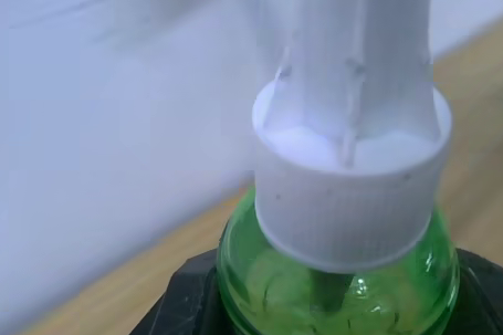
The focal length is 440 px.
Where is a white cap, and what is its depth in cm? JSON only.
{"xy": [376, 176], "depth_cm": 5.4}
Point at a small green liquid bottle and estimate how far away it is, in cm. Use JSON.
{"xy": [332, 314], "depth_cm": 6.5}
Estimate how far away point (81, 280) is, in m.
0.244
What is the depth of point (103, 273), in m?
0.252
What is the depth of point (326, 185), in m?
0.055
